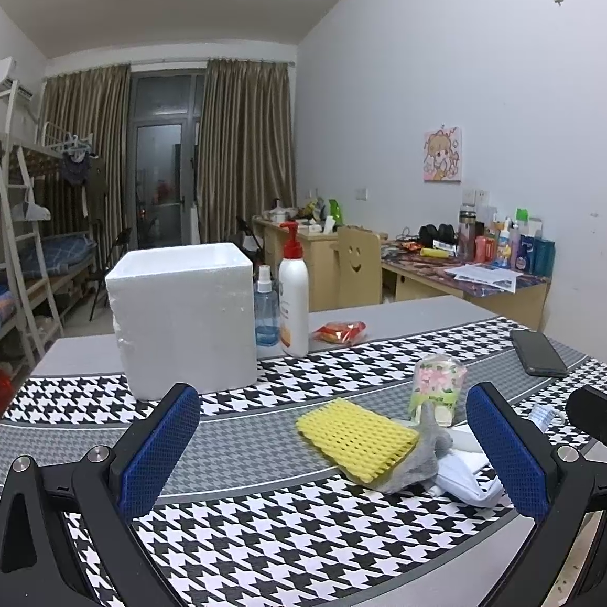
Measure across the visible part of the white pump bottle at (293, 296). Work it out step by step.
True size ≈ 19.6 cm
Edges: (293, 221), (293, 356)
Apparent size = 356 − 221 = 135 px
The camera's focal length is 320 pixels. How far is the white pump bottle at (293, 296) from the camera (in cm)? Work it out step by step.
Depth = focal length × true size / apparent size = 320 × 19.6 / 135 = 46.5 cm
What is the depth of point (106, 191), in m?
2.840
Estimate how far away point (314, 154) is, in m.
3.191
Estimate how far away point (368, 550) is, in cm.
17.8
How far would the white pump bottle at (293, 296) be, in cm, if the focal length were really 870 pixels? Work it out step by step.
Depth = focal length × true size / apparent size = 870 × 19.6 / 135 = 126.3 cm
